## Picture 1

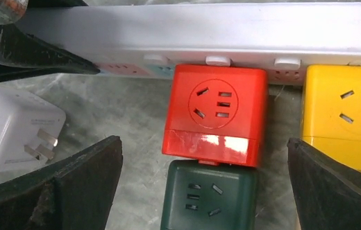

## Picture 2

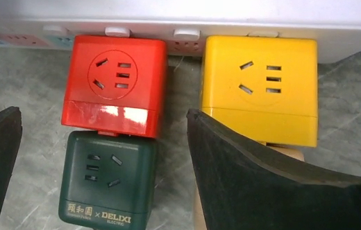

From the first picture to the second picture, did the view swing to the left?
No.
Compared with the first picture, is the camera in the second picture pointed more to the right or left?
Right.
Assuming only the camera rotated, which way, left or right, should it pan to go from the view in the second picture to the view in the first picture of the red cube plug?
Left.
